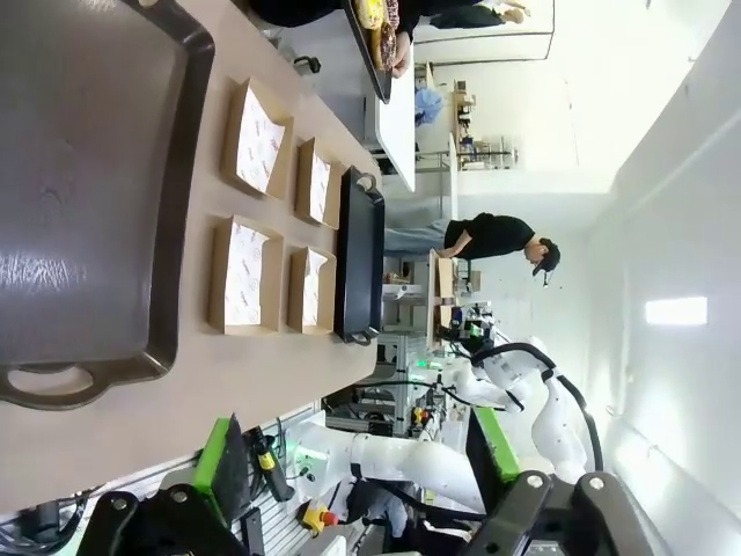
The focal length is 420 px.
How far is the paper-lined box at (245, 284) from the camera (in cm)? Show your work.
True size ≈ 15.1 cm
Opposite edges: (242, 335), (250, 220)
Size in pixels = √((250 − 242)² + (335 − 220)²) = 115 px
Depth = focal length × true size ÷ size in pixels = 420 × 15.1 ÷ 115 = 55.1 cm
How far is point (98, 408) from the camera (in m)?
0.313
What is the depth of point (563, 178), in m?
3.924
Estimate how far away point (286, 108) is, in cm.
64.6
